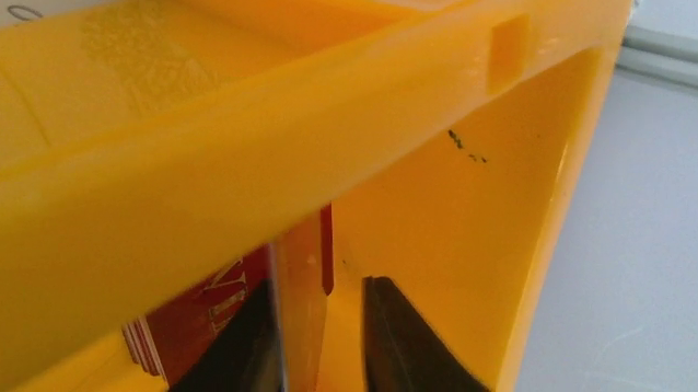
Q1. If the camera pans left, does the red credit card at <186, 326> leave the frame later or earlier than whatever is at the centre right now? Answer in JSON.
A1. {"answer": "later"}

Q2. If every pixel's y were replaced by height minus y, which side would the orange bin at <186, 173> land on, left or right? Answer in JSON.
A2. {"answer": "left"}

